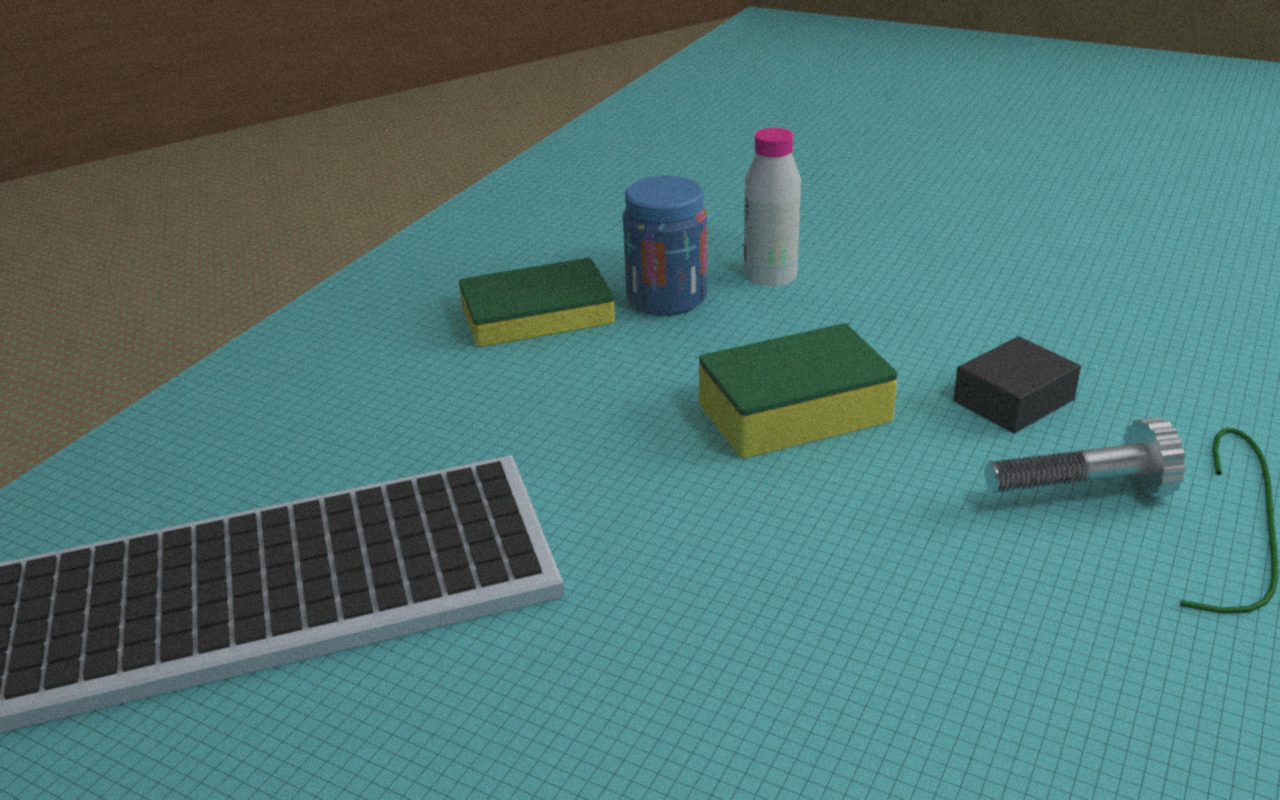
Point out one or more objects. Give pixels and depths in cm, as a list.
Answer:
- bottle [772,210]: 95.2 cm
- box [1016,384]: 80.0 cm

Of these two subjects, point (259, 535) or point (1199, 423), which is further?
point (1199, 423)

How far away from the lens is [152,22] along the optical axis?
3.45 metres

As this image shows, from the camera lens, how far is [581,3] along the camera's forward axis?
13.715ft

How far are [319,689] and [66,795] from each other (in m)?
0.13

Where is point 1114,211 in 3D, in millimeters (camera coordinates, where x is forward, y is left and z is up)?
(1085, -427, 170)

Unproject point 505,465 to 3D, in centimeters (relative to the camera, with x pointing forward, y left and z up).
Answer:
(77.0, 8.6, -4.2)

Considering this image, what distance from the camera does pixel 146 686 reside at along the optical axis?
62.6 cm

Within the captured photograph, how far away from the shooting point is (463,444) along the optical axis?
0.81 meters

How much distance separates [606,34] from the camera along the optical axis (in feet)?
14.08

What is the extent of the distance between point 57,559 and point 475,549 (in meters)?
0.25

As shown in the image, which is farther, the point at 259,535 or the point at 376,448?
the point at 376,448

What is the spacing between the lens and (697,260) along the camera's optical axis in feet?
3.06

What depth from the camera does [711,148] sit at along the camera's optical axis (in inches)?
49.04

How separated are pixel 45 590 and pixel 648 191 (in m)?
0.50

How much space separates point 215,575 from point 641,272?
0.40m

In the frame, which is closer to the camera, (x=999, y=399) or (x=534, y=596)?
(x=534, y=596)

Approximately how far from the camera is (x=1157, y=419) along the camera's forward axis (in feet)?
2.40
